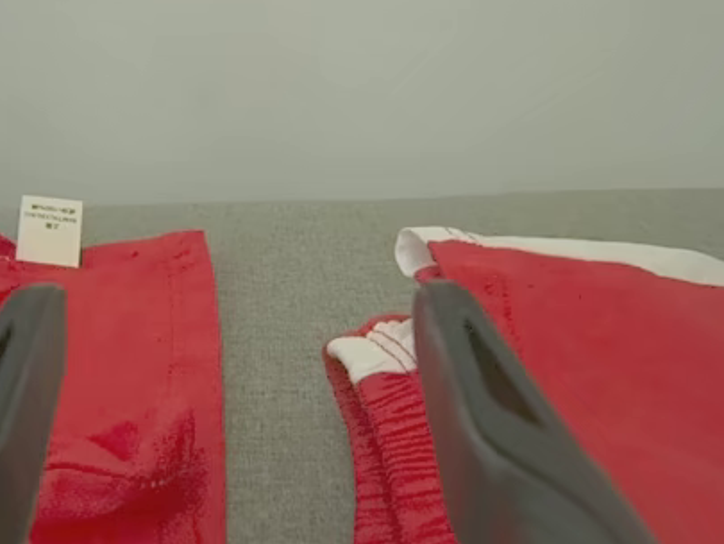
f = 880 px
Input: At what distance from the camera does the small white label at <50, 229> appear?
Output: 34.4 cm
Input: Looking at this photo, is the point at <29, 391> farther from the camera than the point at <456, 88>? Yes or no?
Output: no
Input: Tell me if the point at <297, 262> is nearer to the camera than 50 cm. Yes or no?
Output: yes
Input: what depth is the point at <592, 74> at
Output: 56.7 cm
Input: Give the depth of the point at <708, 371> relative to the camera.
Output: 25.0 cm
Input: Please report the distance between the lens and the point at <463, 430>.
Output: 8.7 cm
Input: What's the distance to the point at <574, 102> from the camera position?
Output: 57.6 cm
